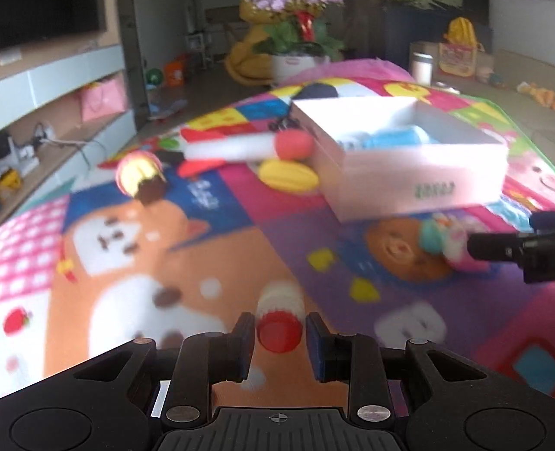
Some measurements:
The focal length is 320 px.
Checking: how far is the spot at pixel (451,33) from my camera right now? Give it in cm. 181.5 cm
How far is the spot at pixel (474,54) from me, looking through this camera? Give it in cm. 155.9 cm
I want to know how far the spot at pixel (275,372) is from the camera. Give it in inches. 6.7 in
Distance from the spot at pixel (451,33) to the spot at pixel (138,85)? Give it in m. 2.479 m
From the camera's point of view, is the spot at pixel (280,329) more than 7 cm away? Yes
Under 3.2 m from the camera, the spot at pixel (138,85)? Yes
